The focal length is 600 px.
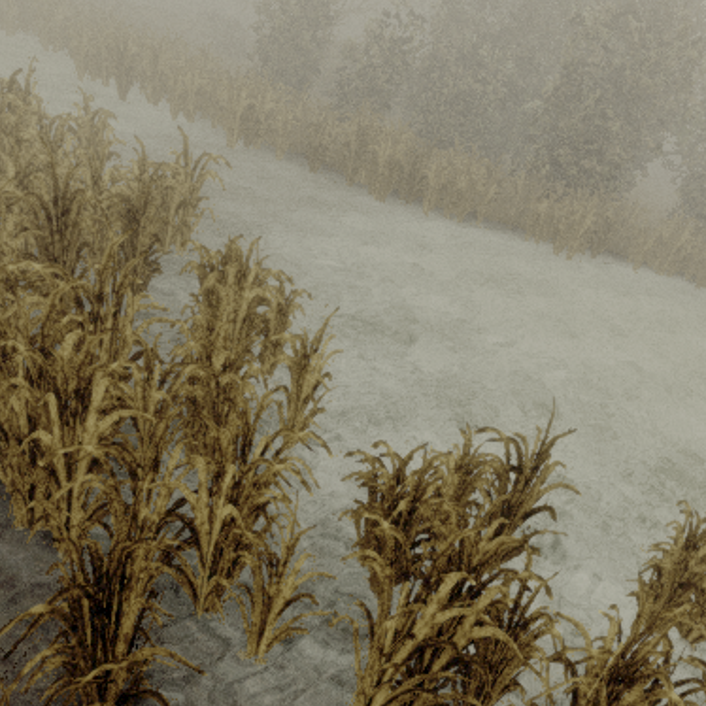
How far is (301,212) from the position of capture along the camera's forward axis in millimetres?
14832

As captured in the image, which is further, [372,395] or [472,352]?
[472,352]

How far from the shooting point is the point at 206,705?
3929mm

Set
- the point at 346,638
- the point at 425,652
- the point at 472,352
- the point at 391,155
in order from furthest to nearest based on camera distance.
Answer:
the point at 391,155 > the point at 472,352 > the point at 346,638 > the point at 425,652

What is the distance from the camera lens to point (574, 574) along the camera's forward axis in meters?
5.67

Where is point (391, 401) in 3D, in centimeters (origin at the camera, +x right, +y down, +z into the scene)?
(55, 65, 796)

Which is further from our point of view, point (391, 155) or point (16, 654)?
point (391, 155)

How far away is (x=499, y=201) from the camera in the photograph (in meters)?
20.0

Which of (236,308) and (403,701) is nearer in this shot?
(403,701)

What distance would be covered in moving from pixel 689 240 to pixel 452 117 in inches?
391

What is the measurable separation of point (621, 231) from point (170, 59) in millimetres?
16468

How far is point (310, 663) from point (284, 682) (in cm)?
24

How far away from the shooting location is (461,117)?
24023mm

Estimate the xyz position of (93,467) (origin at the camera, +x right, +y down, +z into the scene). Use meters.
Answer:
(-1.73, 0.80, 4.42)

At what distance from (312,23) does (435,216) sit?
11712 mm

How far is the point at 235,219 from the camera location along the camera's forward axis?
1307 cm

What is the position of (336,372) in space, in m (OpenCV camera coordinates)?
(-0.16, 0.29, 8.31)

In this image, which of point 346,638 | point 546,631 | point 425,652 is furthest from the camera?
point 346,638

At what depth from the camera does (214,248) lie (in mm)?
11344

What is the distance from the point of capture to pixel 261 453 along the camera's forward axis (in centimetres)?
429

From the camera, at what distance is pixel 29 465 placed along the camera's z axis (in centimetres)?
451

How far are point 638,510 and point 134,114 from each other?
61.5 ft

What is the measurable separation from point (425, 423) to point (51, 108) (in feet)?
50.1
